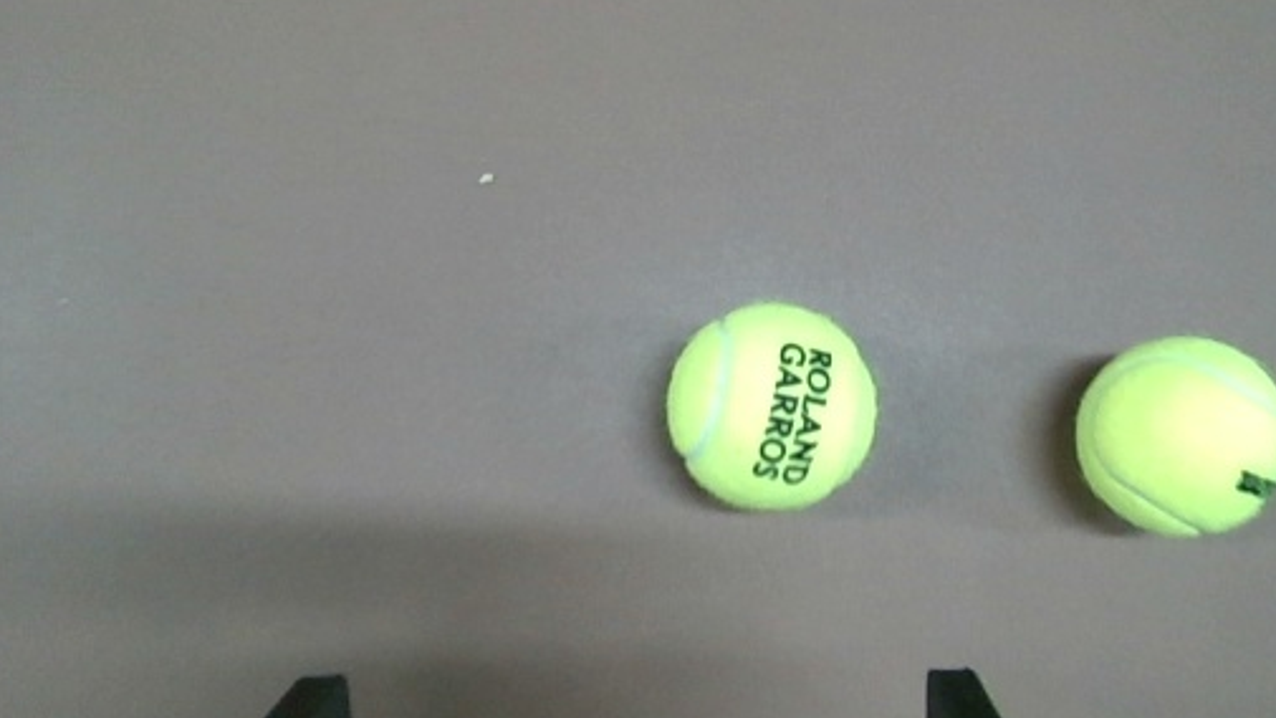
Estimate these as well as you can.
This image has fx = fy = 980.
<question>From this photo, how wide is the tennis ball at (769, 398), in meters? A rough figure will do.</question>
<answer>0.06 m</answer>
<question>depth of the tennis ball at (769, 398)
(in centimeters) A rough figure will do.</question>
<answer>30 cm</answer>
